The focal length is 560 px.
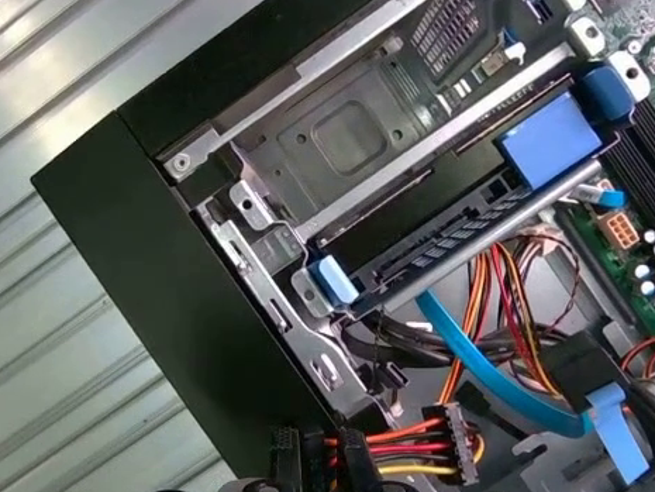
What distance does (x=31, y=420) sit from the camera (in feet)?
1.12

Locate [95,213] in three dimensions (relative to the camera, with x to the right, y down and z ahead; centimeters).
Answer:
(-7.1, -1.0, 16.5)

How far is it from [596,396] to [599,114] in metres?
0.09

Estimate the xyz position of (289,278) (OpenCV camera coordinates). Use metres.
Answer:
(-0.013, 0.011, 0.188)

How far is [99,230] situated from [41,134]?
0.696 feet

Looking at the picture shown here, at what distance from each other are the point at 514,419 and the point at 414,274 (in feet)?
0.63

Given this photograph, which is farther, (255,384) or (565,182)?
(565,182)

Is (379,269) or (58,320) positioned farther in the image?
(58,320)

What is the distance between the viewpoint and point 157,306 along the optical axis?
0.550 feet

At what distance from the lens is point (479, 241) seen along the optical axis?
0.19 metres

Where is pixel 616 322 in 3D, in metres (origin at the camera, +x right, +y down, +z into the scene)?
(0.165, 0.044, 0.335)

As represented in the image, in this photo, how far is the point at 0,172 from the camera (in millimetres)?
335

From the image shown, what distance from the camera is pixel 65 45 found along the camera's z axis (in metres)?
0.33

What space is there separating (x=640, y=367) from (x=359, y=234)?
23.4cm

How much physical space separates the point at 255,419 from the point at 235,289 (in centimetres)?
4.0

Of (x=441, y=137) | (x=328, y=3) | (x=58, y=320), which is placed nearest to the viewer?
(x=328, y=3)

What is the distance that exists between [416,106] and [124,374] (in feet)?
0.80

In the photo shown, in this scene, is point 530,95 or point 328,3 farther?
point 530,95

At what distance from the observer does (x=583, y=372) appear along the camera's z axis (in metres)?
0.14

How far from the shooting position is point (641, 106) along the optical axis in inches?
12.52

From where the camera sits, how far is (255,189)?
0.19m

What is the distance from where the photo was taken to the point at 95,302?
0.34 metres

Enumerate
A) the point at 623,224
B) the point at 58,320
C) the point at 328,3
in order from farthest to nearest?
the point at 58,320 > the point at 623,224 > the point at 328,3
